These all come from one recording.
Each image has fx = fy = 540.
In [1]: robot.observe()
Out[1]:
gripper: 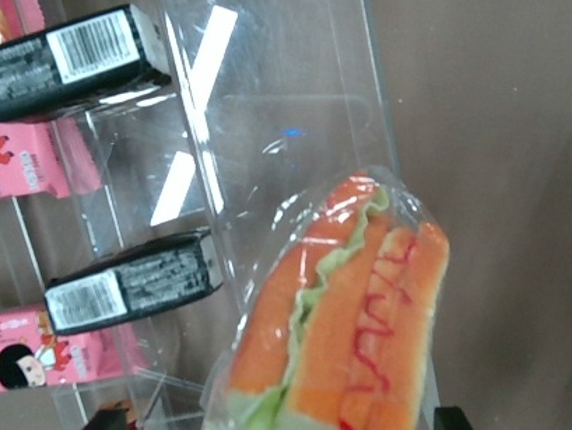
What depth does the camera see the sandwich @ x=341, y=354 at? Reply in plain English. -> The depth of the sandwich @ x=341, y=354 is 124 mm.
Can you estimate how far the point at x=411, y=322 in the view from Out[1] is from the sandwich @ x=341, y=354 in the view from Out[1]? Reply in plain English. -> The sandwich @ x=341, y=354 in the view from Out[1] and the point at x=411, y=322 in the view from Out[1] are 30 mm apart.
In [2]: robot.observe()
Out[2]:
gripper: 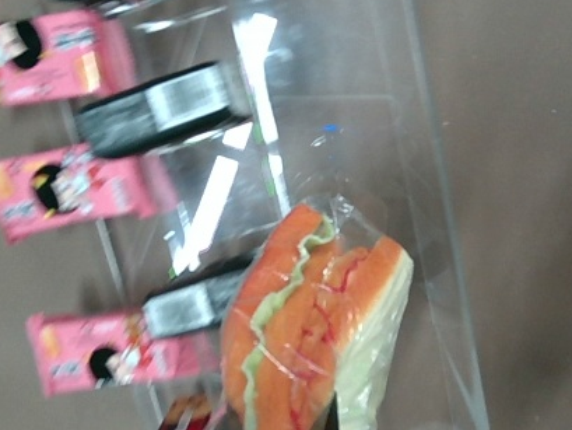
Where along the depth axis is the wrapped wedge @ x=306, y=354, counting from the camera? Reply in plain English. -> The wrapped wedge @ x=306, y=354 sits 137 mm from the camera.
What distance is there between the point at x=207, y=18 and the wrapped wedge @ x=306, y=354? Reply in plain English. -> The distance from the point at x=207, y=18 to the wrapped wedge @ x=306, y=354 is 306 mm.
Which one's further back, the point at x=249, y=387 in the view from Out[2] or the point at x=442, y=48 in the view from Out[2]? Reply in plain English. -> Between the point at x=442, y=48 in the view from Out[2] and the point at x=249, y=387 in the view from Out[2], the one that lies farther from the camera is the point at x=442, y=48 in the view from Out[2].
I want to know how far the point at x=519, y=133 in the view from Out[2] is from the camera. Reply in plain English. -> In camera coordinates, the point at x=519, y=133 in the view from Out[2] has a depth of 370 mm.
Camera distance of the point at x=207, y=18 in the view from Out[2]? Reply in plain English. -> Along the camera's viewing axis, the point at x=207, y=18 in the view from Out[2] is 383 mm out.
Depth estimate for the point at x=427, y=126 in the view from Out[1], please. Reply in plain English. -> The distance between the camera and the point at x=427, y=126 in the view from Out[1] comes out to 350 mm.
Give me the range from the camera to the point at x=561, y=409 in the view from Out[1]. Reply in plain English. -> Looking through the camera, the point at x=561, y=409 in the view from Out[1] is about 379 mm away.
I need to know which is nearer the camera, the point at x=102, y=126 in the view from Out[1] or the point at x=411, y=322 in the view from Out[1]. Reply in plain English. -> Checking the point at x=102, y=126 in the view from Out[1] against the point at x=411, y=322 in the view from Out[1], the one with less depth is the point at x=411, y=322 in the view from Out[1].
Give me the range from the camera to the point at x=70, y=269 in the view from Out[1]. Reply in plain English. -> The point at x=70, y=269 in the view from Out[1] is at a depth of 385 mm.
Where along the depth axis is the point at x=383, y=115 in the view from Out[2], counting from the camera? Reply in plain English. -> The depth of the point at x=383, y=115 in the view from Out[2] is 380 mm.
